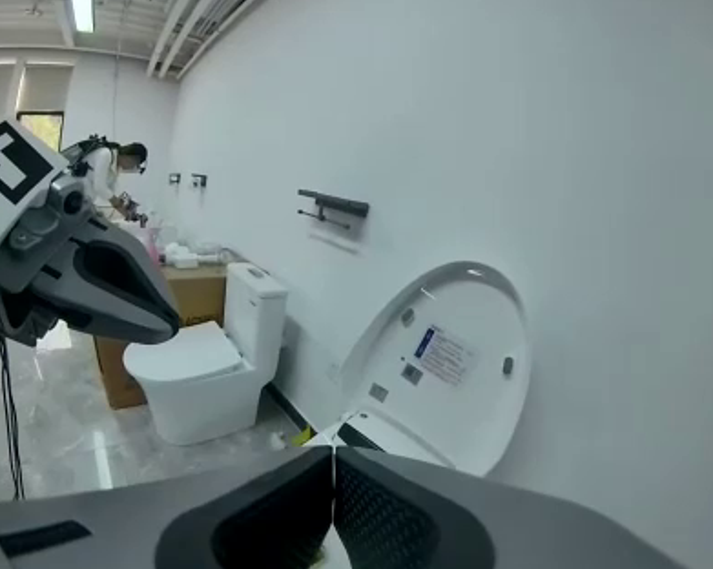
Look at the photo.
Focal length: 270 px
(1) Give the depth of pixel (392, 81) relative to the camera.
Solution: 854 mm.
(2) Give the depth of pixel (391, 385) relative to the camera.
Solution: 708 mm.
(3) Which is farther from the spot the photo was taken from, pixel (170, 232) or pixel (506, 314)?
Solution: Pixel (170, 232).
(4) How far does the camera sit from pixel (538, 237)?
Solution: 597 mm.
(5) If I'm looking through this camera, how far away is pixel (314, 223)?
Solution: 1141 mm.
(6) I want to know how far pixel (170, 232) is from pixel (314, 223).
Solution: 1991 mm.
